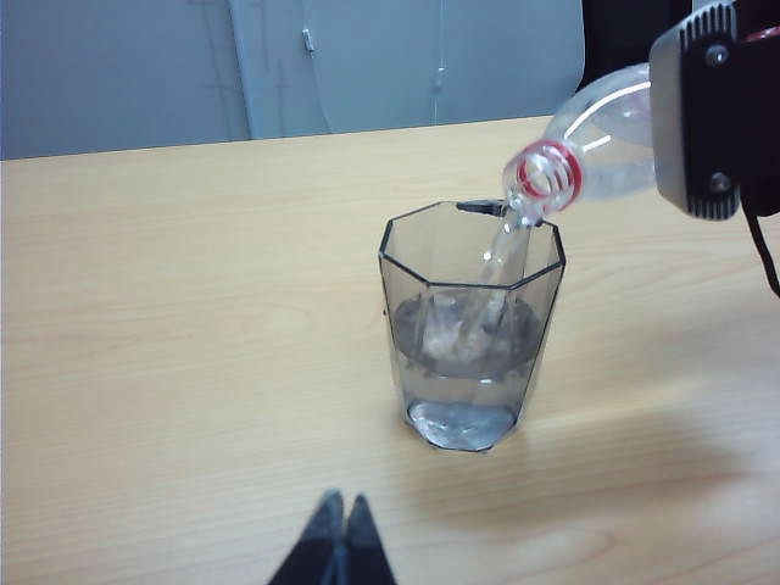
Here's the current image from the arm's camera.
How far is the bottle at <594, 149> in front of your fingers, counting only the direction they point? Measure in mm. Looks like 181 millimeters.
